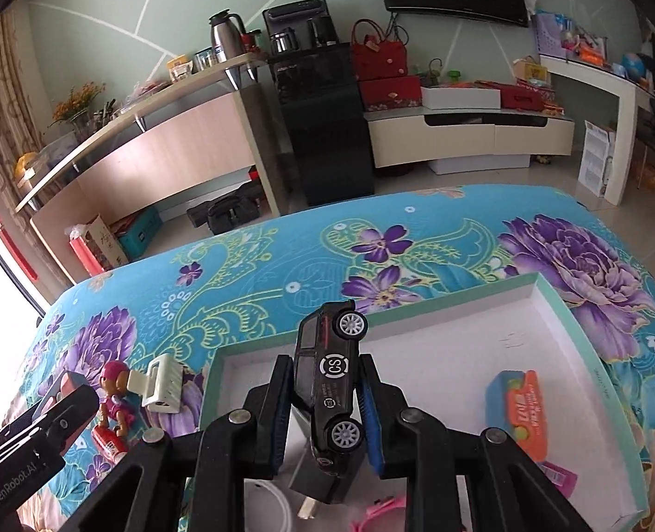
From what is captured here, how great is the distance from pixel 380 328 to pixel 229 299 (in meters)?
0.17

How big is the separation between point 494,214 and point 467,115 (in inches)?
44.07

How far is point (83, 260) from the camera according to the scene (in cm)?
107.4

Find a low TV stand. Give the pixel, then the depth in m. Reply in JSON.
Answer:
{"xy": [470, 134], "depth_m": 1.129}

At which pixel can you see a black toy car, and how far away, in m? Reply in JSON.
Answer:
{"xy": [329, 384], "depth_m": 0.092}

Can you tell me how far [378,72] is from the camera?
44.17 inches

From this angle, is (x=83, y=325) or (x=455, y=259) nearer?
(x=455, y=259)

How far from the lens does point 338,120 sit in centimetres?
106.9

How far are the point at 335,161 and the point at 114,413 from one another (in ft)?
3.90

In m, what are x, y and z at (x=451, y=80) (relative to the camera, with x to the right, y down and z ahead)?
(0.697, -1.064, 1.247)

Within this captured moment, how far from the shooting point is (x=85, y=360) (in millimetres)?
272

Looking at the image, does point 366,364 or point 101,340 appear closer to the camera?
point 366,364

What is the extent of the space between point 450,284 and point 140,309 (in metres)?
0.38

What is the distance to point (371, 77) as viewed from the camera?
44.70 inches

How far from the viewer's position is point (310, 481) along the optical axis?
0.12 meters

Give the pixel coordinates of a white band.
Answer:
(271,514)

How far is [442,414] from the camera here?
0.16 meters

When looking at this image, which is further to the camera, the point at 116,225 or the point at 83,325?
the point at 116,225

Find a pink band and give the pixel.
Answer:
(378, 528)

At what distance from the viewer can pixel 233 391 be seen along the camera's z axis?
21.2 centimetres

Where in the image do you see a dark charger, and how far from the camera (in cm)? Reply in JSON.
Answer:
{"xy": [318, 481], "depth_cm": 11.9}

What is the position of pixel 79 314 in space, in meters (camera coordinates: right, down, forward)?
(-0.441, 0.075, 0.356)
